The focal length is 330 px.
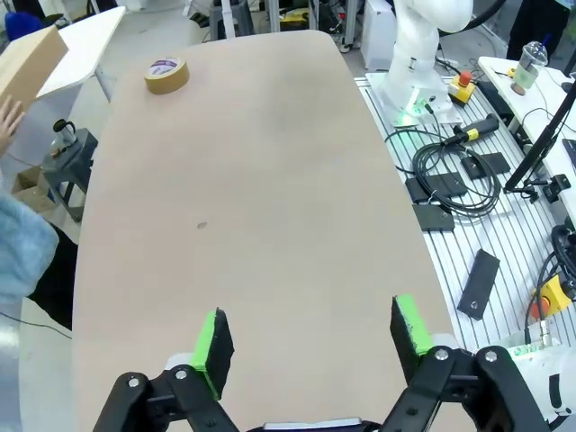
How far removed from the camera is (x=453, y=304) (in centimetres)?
58.9

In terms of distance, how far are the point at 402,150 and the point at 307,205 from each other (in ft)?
1.294

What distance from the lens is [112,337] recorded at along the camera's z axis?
430 mm

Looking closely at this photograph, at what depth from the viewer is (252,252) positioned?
497mm

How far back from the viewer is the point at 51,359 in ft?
3.883

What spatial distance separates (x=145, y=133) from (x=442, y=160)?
71.1 centimetres

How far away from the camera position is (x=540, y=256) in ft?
2.047

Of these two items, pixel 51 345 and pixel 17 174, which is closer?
pixel 51 345

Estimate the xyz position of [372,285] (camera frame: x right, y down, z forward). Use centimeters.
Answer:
(12.7, 9.7, 46.6)

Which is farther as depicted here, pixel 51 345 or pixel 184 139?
pixel 51 345

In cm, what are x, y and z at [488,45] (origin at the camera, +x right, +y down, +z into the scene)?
(204.7, -177.1, 251.0)

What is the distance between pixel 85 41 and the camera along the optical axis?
93.1 centimetres

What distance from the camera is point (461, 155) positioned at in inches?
30.13

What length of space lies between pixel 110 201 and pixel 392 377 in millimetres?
564

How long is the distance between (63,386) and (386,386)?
4.908 feet

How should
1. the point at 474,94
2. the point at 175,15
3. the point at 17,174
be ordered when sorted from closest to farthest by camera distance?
the point at 474,94 → the point at 17,174 → the point at 175,15

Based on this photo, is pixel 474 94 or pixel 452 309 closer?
pixel 452 309

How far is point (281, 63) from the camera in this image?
2.420 ft

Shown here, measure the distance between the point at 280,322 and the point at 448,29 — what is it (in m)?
0.676

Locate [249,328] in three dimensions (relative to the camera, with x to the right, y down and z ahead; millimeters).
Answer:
(-52, 152, 441)

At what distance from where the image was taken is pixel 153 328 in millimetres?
439

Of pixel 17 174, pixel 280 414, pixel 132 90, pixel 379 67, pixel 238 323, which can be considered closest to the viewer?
pixel 280 414

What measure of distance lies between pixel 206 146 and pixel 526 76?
0.962 meters
